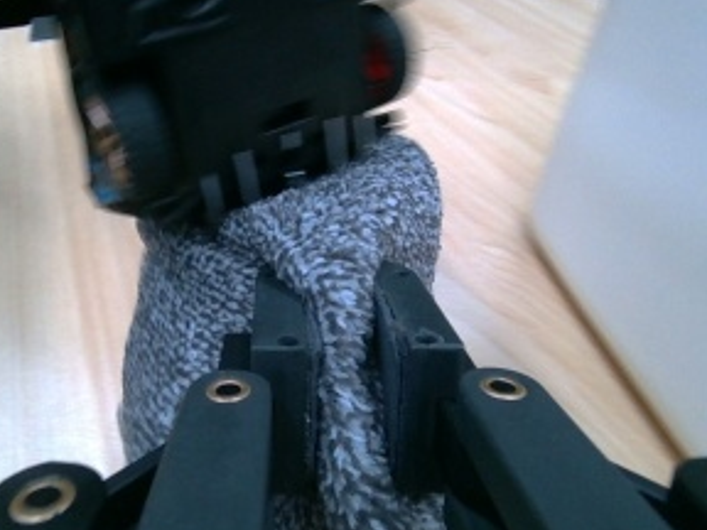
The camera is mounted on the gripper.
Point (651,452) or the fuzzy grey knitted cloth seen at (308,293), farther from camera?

Point (651,452)

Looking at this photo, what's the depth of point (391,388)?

78 millimetres

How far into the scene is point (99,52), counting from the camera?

77 millimetres

